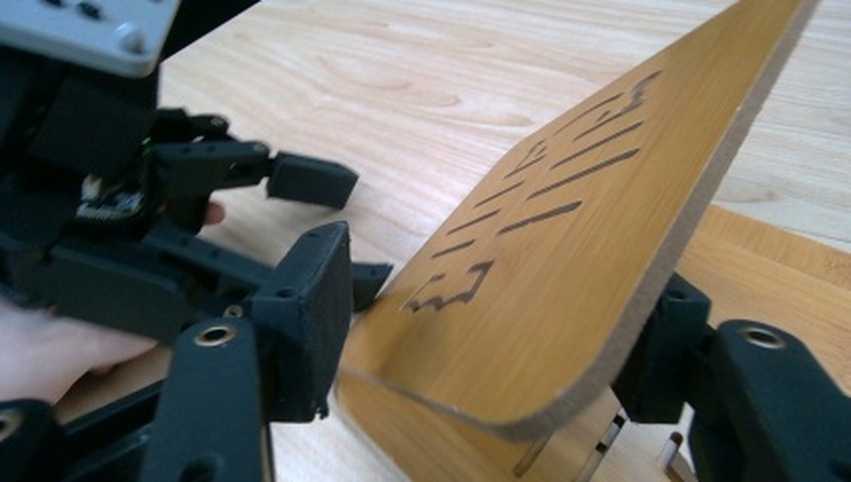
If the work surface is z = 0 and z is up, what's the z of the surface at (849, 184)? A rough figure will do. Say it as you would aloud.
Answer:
Zero centimetres
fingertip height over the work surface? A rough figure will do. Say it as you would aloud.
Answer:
Seven centimetres
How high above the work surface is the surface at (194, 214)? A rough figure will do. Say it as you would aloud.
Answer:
Four centimetres
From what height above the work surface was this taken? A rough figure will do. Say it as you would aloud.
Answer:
Sixteen centimetres
